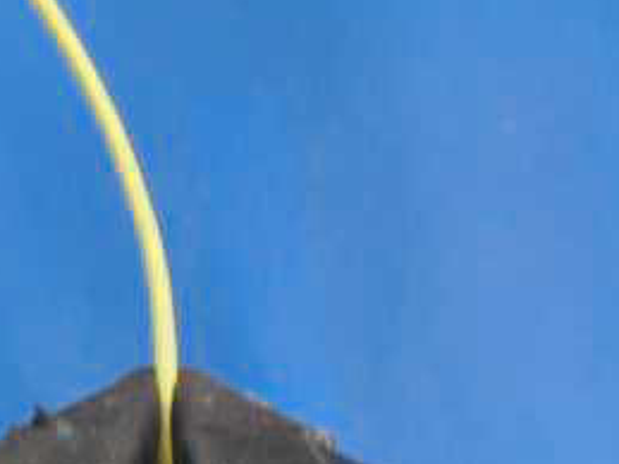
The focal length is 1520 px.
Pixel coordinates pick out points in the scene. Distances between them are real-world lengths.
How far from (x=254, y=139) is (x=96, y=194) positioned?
0.096ft

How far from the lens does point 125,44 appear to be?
0.833ft

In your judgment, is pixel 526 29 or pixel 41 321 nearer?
pixel 41 321

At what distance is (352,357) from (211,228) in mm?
32

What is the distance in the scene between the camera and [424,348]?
262 millimetres

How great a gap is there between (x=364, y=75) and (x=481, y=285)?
0.137 ft

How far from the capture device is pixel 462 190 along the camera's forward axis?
27.2cm

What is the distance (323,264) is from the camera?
25.8 cm

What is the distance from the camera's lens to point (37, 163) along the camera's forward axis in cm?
24.6

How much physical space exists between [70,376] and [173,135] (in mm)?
44

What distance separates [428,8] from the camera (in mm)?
276

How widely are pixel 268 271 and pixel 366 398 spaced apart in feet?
0.088

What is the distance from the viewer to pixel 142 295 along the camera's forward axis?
0.245 meters

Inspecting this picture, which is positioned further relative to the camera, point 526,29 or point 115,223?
point 526,29

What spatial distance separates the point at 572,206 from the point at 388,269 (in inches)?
1.53

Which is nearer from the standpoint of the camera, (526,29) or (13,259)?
(13,259)

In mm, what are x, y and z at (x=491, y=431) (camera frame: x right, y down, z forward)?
(31, 34, 262)

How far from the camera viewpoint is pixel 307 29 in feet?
0.872

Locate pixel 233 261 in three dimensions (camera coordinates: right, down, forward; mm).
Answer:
(-13, 5, 252)

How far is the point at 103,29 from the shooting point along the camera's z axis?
0.830 feet

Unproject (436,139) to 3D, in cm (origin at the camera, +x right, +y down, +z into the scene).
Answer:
(2.2, -1.6, 27.2)
